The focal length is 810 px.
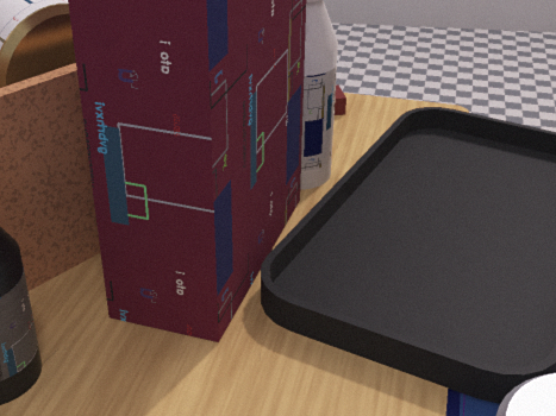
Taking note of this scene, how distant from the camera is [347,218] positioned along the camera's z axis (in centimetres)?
53.2

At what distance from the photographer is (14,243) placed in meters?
0.380

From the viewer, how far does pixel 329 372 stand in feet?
1.360

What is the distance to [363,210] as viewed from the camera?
1.771 feet

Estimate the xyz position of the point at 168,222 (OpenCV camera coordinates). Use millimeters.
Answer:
(-54, 7, 400)

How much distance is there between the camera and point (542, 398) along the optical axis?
35.5cm

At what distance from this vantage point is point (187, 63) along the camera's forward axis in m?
0.351

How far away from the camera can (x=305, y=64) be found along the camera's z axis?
518mm

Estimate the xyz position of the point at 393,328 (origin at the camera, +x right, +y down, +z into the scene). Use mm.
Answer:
(63, 66, 439)

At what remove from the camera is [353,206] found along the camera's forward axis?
1.787ft

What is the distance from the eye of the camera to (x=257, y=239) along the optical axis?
1.541ft
